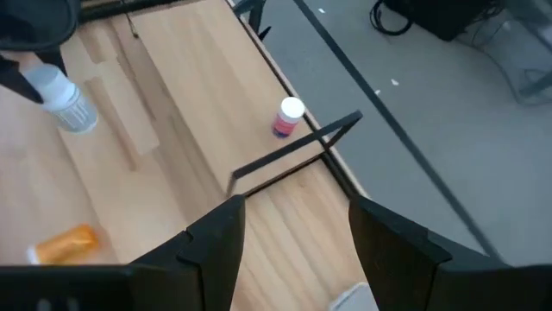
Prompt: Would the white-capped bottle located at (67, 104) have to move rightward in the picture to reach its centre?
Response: yes

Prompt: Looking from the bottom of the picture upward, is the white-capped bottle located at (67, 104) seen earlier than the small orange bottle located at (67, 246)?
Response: no

